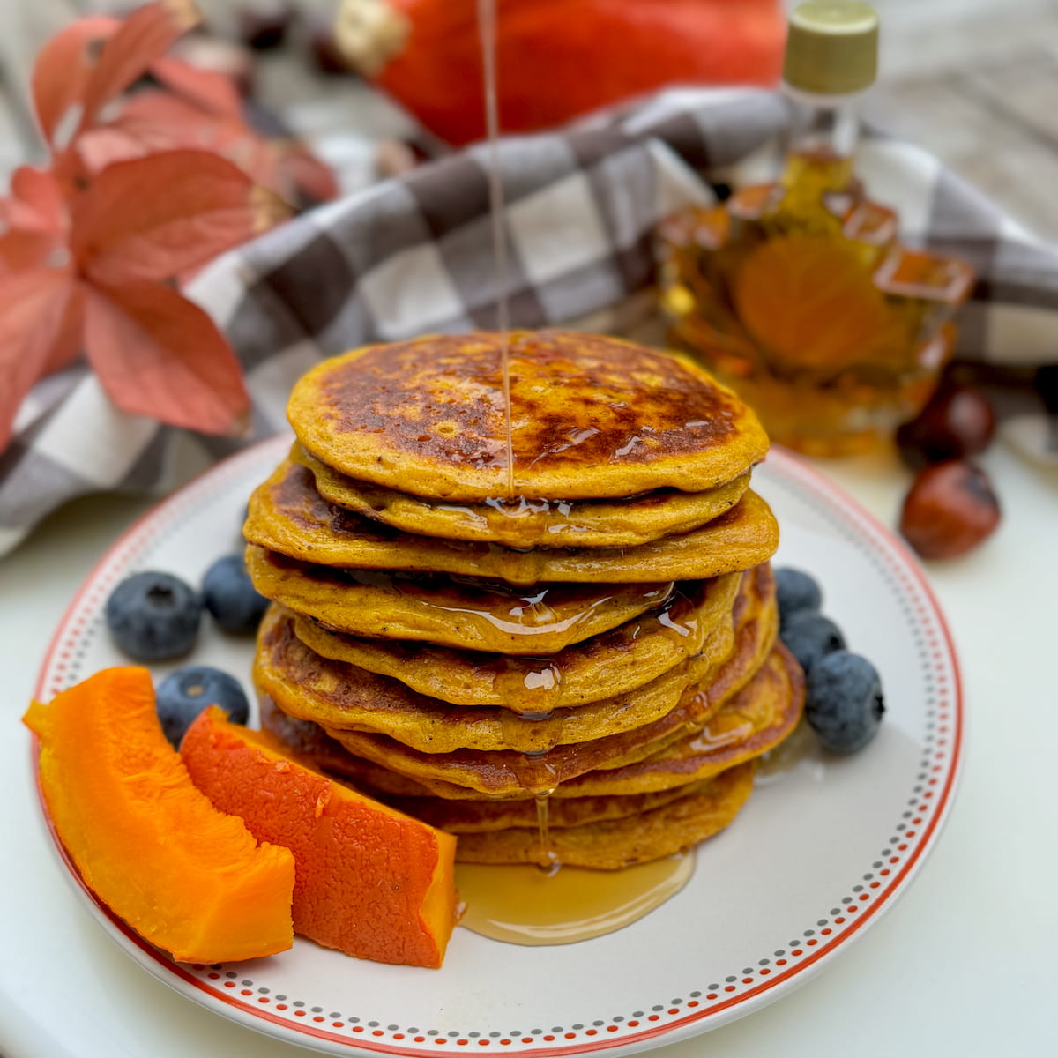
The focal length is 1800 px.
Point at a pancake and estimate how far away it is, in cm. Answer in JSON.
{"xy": [396, 549], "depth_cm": 31.0}
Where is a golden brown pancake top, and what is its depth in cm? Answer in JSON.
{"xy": [555, 416], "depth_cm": 32.4}
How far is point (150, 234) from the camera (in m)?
0.40
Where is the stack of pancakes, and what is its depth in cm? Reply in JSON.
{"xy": [524, 593], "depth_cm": 31.3}
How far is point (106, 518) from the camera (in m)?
0.43
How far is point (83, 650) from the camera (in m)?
0.37
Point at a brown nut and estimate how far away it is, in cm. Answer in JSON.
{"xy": [949, 510], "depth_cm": 41.2}
